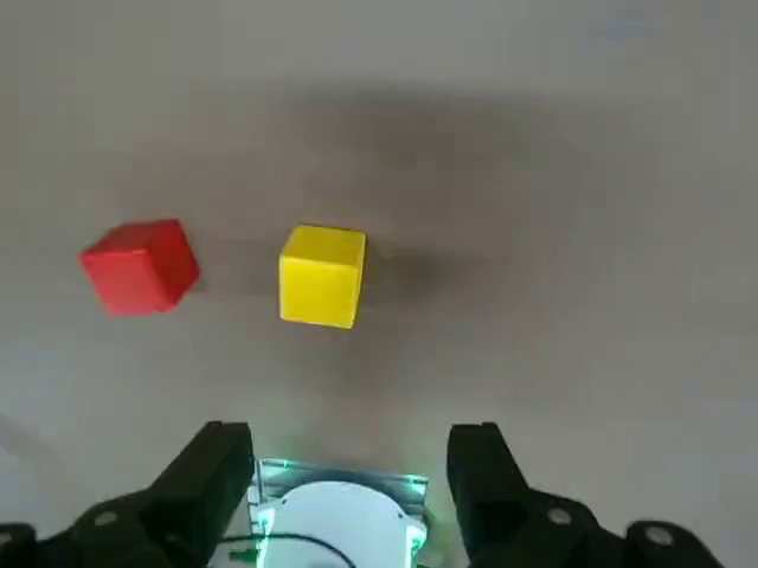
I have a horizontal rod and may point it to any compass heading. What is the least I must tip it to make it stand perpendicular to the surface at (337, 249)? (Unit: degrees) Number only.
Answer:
1
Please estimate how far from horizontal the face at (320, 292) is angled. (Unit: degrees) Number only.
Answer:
2
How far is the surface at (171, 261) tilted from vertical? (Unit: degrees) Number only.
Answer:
1
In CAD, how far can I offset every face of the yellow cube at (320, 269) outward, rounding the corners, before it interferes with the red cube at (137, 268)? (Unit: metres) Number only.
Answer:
0.074
